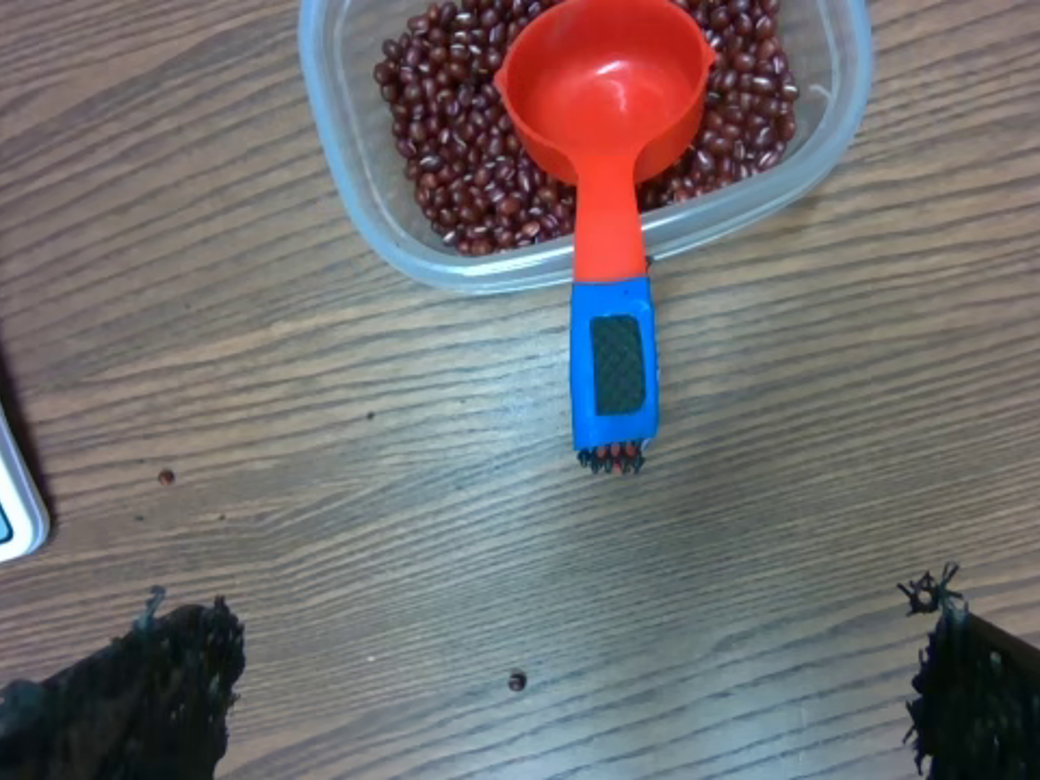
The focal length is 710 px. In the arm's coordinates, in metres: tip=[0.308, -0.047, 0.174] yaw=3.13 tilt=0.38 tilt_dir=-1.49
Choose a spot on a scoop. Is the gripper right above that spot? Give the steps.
Scoop: at (609, 57)
Going straight down, the gripper lands at: (607, 452)
Error right in the image ≈ 0.001 m
Error up in the image ≈ 0.140 m
Image right, in the arm's axes = (cos(yaw), sin(yaw)) = (cos(3.13), sin(3.13)) = (-1.000, 0.012)
Image up, in the arm's axes = (-sin(yaw), cos(yaw)) = (-0.012, -1.000)
Move = error right × image right + error up × image up = 0.001 × (-1.000, 0.012) + 0.140 × (-0.012, -1.000) = (-0.003, -0.140) m
New position = tip + move = (0.308, -0.047) + (-0.003, -0.140) = (0.305, -0.187) m
Length of the move = √((-0.003)² + (-0.140)²) = 0.140 m
Lined up (within 0.02 m)? 0.140 ≥ 0.02, so no
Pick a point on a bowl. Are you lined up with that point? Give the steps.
Bowl: at (399, 230)
Going straight down, the gripper lands at: (607, 452)
Error right in the image ≈ -0.060 m
Error up in the image ≈ 0.075 m
Image right, in the arm's axes = (cos(yaw), sin(yaw)) = (cos(3.13), sin(3.13)) = (-1.000, 0.012)
Image up, in the arm's axes = (-sin(yaw), cos(yaw)) = (-0.012, -1.000)
Move = error right × image right + error up × image up = -0.060 × (-1.000, 0.012) + 0.075 × (-0.012, -1.000) = (0.059, -0.076) m
New position = tip + move = (0.308, -0.047) + (0.059, -0.076) = (0.367, -0.123) m
Length of the move = √(0.059² + (-0.076)²) = 0.096 m
Lined up (within 0.02 m)? 0.096 ≥ 0.02, so no
